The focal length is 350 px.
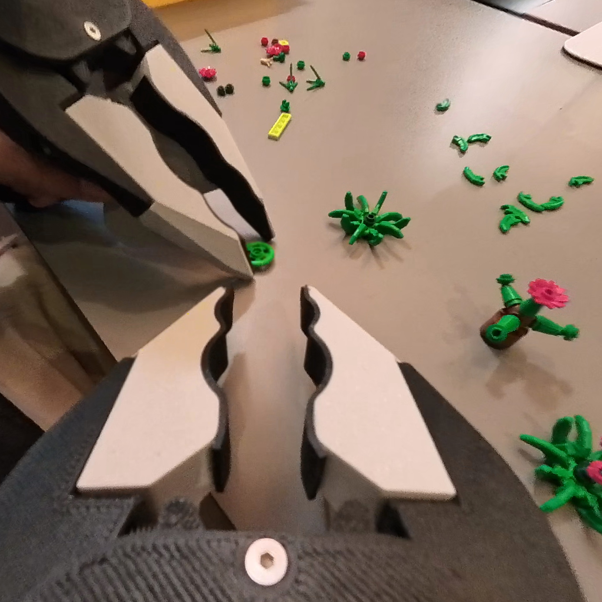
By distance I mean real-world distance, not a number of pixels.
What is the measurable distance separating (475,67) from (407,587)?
446mm

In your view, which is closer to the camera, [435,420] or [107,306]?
[435,420]

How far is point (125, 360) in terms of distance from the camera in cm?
8.8

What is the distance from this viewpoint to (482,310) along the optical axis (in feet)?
0.64

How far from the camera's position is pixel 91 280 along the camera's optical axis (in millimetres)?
175

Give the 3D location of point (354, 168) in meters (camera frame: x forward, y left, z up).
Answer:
(0.256, -0.035, 0.092)

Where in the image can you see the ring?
[260, 253]

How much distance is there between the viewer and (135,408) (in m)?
0.07

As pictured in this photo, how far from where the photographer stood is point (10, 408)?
139mm

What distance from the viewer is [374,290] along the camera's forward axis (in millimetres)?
194

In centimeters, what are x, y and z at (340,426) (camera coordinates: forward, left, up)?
(7.5, -0.8, -2.7)

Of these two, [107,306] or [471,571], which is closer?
[471,571]

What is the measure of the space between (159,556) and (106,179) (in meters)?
0.12

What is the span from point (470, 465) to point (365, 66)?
0.38 meters

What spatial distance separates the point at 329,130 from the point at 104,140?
19.3 centimetres

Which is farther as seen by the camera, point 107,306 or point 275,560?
point 107,306

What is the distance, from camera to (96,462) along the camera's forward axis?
62mm

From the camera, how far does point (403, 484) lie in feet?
0.21
